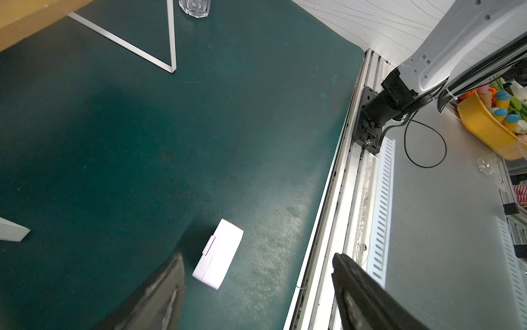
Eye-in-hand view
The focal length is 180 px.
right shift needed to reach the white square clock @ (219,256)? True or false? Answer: False
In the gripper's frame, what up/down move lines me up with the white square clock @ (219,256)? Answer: Down by 3.4 inches
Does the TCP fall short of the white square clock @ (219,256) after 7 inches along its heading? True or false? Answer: False
